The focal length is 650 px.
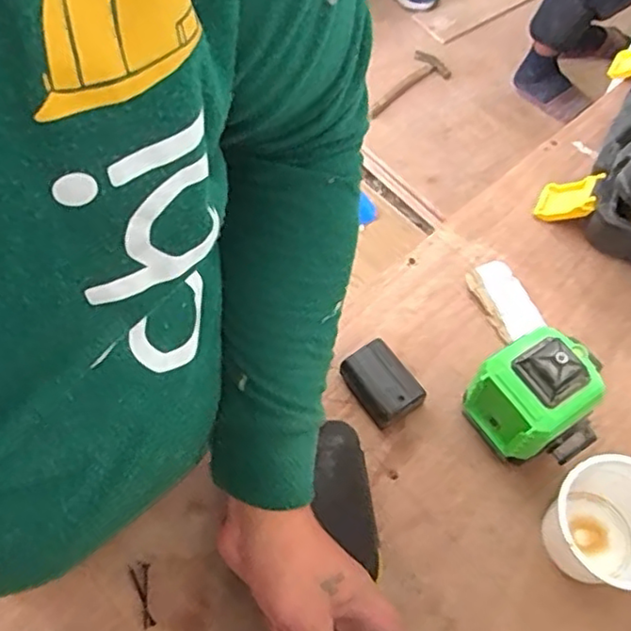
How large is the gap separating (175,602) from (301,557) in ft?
0.60

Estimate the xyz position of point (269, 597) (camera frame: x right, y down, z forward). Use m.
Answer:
(-0.028, 0.175, 0.402)

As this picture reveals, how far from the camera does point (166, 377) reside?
0.30 m

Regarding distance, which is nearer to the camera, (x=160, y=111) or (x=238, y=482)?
(x=160, y=111)

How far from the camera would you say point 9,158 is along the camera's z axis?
179 millimetres

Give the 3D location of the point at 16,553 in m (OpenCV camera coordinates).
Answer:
(-0.137, 0.109, 0.297)

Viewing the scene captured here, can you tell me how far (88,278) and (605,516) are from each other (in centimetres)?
49.5

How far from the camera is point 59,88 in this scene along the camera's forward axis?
0.17 metres

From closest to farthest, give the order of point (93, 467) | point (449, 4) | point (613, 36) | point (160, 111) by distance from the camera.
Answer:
point (160, 111)
point (93, 467)
point (613, 36)
point (449, 4)

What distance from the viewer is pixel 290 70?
0.29 meters

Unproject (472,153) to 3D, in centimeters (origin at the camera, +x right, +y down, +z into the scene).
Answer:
(41.6, -43.1, 171.8)

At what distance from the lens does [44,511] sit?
0.28m

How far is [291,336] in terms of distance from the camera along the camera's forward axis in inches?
15.27

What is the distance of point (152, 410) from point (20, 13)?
0.619ft

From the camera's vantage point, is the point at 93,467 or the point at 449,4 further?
the point at 449,4

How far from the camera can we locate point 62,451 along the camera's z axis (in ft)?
0.89

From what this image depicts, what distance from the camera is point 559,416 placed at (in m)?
0.50

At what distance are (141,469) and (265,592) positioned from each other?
13.9 centimetres

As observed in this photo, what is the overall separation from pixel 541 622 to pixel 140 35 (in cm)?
52.9

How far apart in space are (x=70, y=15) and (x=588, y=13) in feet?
5.07

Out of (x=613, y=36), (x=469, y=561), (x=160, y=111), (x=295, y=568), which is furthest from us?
(x=613, y=36)

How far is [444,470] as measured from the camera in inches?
22.78

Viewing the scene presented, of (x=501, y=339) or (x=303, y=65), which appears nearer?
(x=303, y=65)
